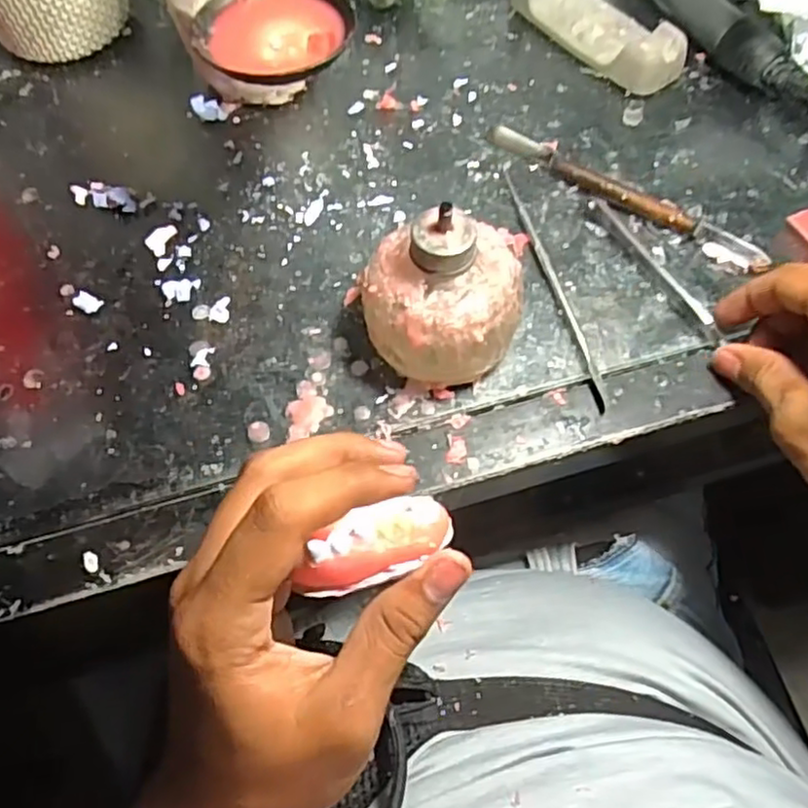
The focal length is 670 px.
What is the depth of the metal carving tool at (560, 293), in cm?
36.2
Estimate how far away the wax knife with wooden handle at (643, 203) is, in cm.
39.0
